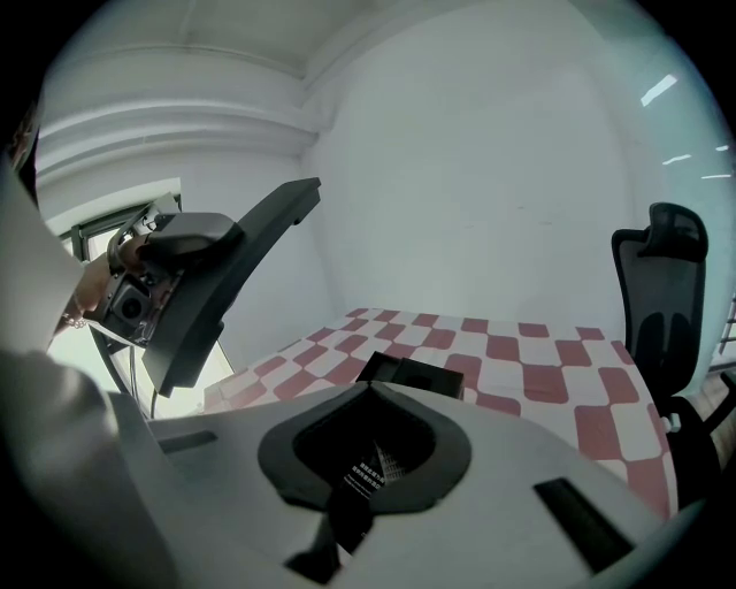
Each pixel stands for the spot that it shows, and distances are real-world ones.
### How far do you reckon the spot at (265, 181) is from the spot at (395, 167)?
1073 mm

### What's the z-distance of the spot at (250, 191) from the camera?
1091 mm

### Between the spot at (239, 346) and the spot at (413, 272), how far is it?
1356 mm

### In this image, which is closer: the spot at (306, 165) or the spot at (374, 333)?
the spot at (374, 333)

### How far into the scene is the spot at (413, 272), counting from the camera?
1106 mm

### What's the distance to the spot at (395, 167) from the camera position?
931 mm

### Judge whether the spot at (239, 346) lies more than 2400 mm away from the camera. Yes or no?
no

